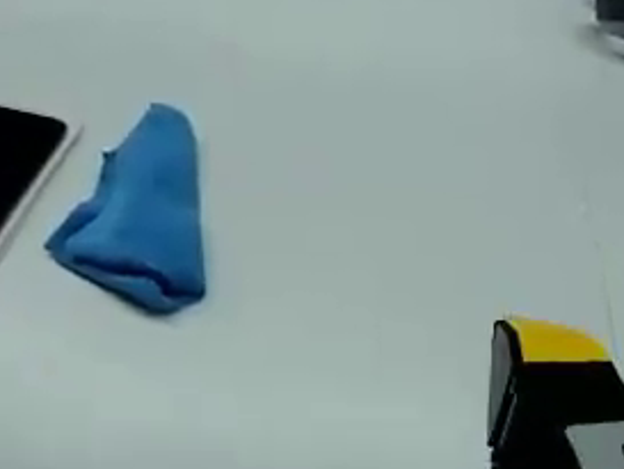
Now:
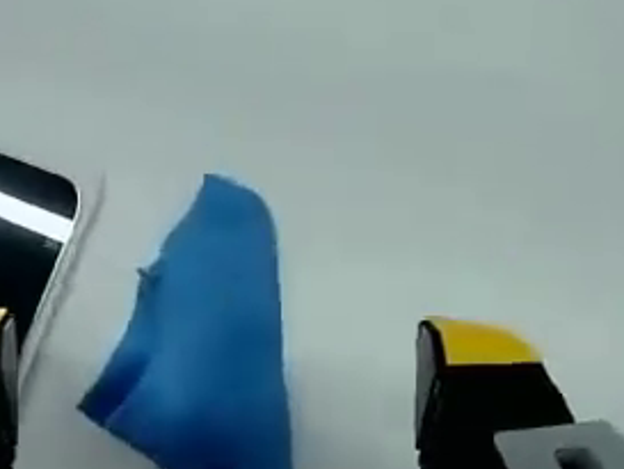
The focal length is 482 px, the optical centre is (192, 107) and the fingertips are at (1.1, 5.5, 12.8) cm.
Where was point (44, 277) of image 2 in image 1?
[33, 175]
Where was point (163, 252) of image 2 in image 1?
[119, 144]
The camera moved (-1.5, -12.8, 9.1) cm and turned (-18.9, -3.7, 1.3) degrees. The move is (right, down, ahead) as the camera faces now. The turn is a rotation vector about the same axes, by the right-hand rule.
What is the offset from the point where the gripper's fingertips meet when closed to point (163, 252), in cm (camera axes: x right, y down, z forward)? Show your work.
Match in image 1: (119, 144)
Lens distortion: small
With the camera's turn undone = (119, 144) rotated by (18.9, 3.7, -1.3) degrees = (148, -16)
Disparity in y = -16 - 252 = -268 px
Pixels from centre = -16 - 107 = -123 px
Depth = (focal length * move down - pixels from centre * move ahead) / disparity = (482 * (-12.8) - (-123) * 9.1) / (-268) = (-6169.6 - (-1119.3)) / (-268) = -5050.3 / (-268) = 18.8 cm
Right of the camera ~ -1.2 cm
Down from the camera ~ 5.9 cm
Offset = (right, down, depth) - fingertips = (-1.2, 5.9, 18.8) - (1.1, 5.5, 12.8) = (-2.3, 0.4, 6.0) cm
Would closing now pinch that exact spot? no
